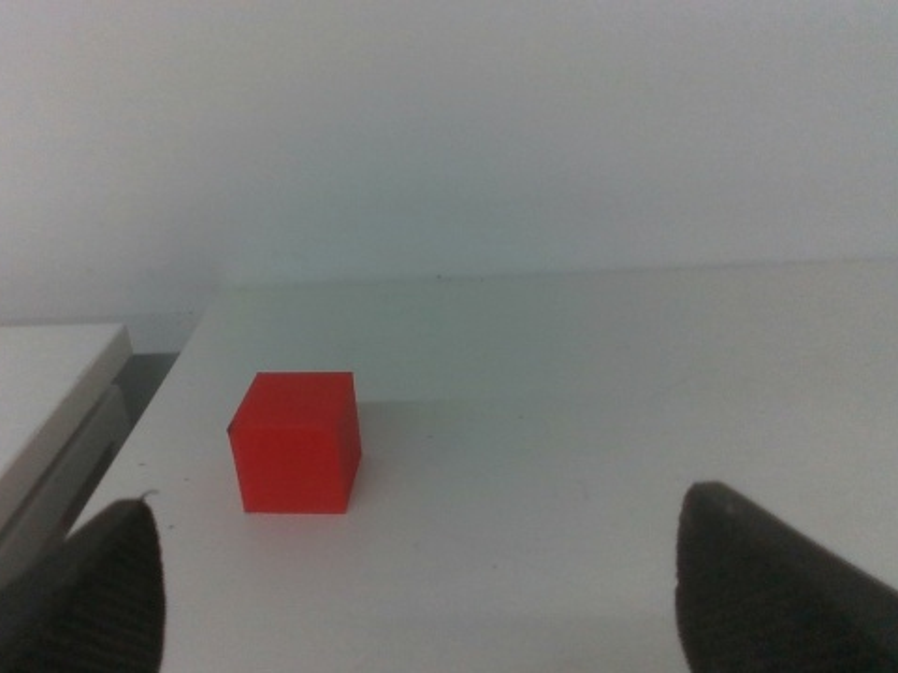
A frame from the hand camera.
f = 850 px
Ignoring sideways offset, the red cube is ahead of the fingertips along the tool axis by 9.9 inches.
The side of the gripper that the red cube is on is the left.
